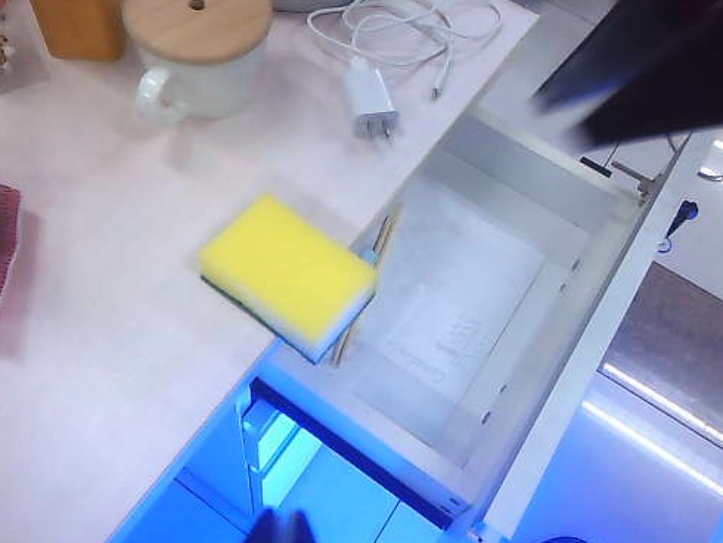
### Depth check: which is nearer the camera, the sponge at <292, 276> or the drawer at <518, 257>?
the sponge

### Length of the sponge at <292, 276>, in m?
Around 0.104 m long.

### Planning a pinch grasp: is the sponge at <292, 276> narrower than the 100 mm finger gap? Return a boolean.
True

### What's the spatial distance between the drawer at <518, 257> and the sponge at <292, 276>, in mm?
Around 338 mm, point to point.

